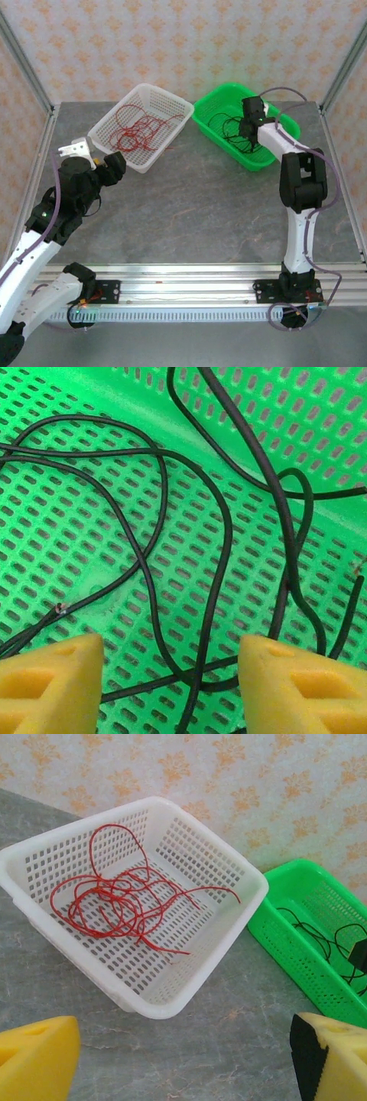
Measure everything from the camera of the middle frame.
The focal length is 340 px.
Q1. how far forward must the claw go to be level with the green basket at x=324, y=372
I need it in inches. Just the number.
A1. 2.6

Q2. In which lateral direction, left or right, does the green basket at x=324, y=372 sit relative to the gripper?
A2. right

